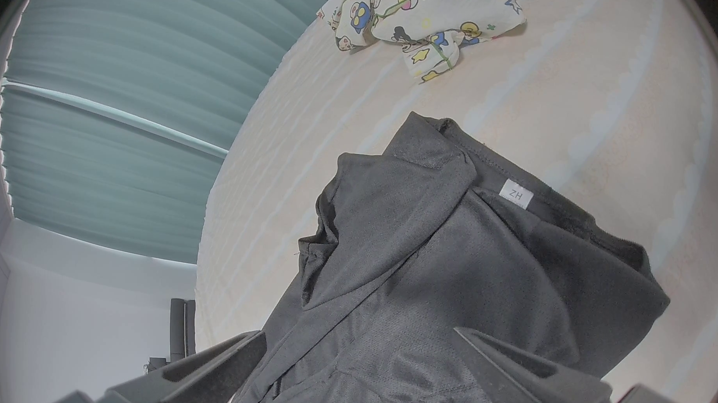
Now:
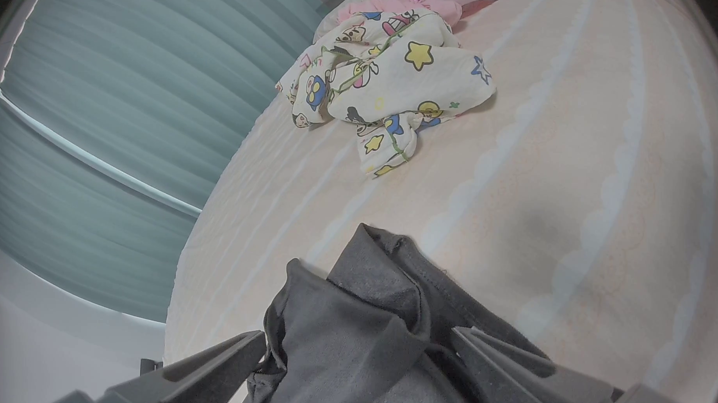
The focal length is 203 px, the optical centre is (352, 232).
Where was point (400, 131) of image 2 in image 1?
[445, 43]
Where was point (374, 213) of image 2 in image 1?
[421, 107]
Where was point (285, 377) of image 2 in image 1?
[336, 249]
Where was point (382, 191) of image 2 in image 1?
[428, 92]
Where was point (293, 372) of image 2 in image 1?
[344, 240]
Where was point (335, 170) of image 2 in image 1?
[381, 81]
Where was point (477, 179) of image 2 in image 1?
[509, 81]
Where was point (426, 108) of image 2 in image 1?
[468, 28]
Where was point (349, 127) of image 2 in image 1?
[393, 47]
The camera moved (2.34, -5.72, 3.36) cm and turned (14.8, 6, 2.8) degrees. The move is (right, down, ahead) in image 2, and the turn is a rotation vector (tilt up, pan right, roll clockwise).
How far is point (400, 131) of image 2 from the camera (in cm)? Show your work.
In image 1: (445, 43)
Lens distortion: too large to triangulate
Depth by eye ≈ 14.9 cm
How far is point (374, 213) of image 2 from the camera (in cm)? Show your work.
In image 1: (421, 107)
Lens distortion: too large to triangulate
Depth by eye ≈ 16.6 cm
